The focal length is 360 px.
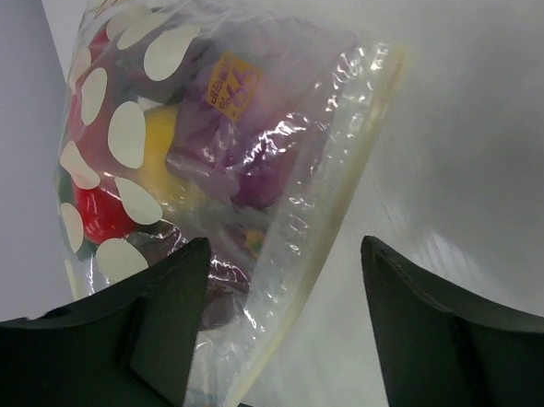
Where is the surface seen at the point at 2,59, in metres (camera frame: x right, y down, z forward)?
(-0.419, -0.224, 0.564)

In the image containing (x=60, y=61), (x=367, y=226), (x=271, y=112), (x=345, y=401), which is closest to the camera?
(x=271, y=112)

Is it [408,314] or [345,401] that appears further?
[345,401]

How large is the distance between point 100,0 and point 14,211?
41.9cm

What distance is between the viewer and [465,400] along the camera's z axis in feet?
0.215

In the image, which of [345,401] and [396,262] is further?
[345,401]

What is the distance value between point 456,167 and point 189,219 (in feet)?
0.367

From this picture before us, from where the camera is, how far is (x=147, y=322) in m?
0.086

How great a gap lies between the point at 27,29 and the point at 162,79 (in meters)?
0.626

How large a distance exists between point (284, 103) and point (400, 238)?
90mm

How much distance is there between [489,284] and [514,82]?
0.076 meters

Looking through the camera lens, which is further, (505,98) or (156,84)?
(156,84)

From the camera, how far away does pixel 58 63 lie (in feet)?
1.994

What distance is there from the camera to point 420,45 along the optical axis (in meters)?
0.140

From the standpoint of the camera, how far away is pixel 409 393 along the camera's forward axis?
0.090 meters

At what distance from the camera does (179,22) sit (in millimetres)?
154

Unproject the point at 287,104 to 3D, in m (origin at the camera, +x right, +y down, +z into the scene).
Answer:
(0.005, -0.031, 0.112)

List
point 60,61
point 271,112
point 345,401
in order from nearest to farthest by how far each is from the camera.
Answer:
point 271,112
point 345,401
point 60,61

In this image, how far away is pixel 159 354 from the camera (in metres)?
0.093

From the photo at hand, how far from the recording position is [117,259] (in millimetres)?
194

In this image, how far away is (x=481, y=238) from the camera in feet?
0.451

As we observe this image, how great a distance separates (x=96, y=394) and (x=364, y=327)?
0.154 meters

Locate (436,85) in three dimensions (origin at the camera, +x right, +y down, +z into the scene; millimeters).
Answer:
(65, -47, 139)
